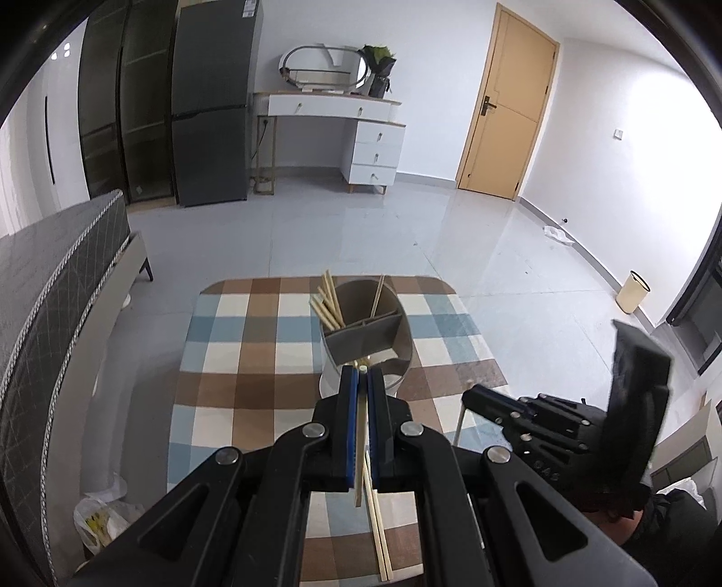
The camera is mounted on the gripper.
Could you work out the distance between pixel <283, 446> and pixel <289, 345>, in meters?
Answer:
0.417
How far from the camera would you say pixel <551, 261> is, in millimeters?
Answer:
1760
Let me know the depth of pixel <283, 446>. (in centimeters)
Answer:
6.9
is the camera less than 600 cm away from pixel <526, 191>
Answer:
yes
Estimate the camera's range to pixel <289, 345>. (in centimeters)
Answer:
47.3
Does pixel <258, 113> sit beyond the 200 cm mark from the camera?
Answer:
no
